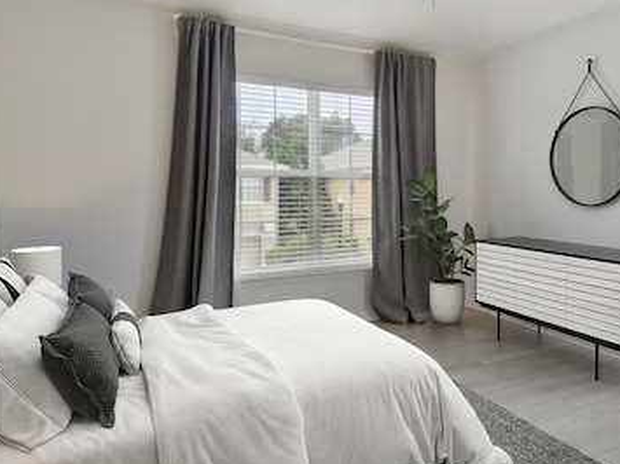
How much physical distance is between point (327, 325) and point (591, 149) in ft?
8.21

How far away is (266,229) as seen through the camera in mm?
4401

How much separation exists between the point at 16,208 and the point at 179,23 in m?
1.68

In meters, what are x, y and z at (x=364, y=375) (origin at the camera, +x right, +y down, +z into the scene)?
(0.24, 0.59, 2.09)

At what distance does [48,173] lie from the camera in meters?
3.75

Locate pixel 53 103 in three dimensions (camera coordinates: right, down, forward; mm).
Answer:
(-1685, -888, 3718)

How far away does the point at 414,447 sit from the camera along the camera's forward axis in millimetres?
2122

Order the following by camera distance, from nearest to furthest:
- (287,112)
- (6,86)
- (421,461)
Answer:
(421,461) → (6,86) → (287,112)

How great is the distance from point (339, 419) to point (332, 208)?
2765mm

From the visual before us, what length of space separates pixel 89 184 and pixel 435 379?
2.83m

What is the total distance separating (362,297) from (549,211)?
1.88m

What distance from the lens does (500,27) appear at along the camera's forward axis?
388 cm

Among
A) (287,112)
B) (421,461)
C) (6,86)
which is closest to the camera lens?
(421,461)

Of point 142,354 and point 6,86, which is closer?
point 142,354

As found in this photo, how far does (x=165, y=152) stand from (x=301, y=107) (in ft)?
3.86

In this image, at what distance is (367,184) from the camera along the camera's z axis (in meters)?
4.69

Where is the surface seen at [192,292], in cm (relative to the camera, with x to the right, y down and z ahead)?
(-82, 43, 401)

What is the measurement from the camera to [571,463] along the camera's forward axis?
2.16m

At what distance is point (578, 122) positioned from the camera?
3574 millimetres

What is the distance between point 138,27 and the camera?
3853 millimetres

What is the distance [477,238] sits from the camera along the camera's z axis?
502 centimetres

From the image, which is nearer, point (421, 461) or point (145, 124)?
point (421, 461)

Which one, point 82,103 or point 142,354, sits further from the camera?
point 82,103
